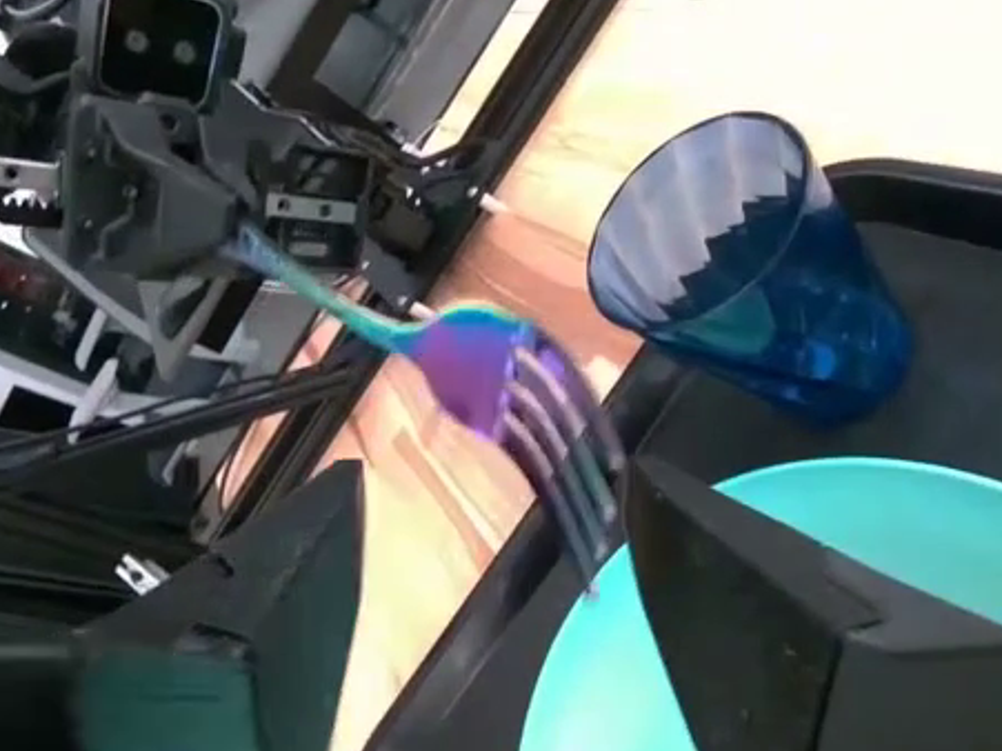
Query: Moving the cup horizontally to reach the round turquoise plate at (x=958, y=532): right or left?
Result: right
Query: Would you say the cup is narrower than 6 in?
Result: yes
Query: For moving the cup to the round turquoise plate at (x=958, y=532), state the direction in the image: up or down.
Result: down
